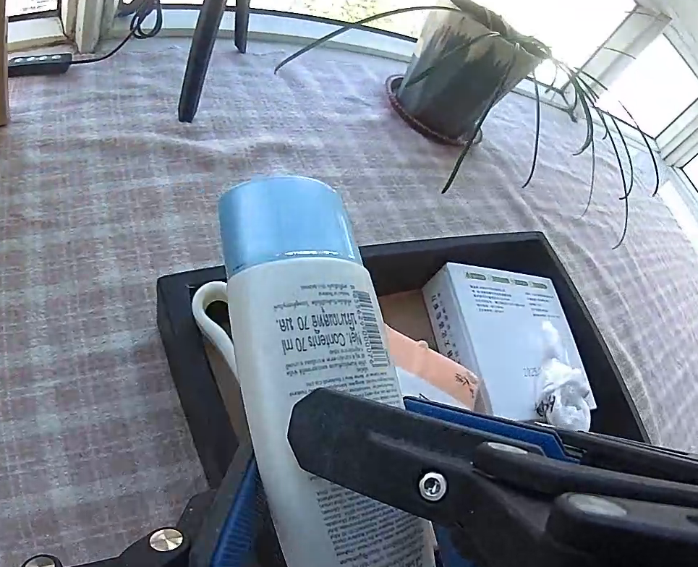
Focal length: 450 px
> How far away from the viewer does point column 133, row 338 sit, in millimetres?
215 millimetres
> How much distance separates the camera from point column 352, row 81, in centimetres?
45.8 centimetres
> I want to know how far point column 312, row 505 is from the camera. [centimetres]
9.1 centimetres
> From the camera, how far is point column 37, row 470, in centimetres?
15.7 centimetres
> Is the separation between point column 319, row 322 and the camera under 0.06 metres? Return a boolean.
false
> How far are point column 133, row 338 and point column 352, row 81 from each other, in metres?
0.369 metres
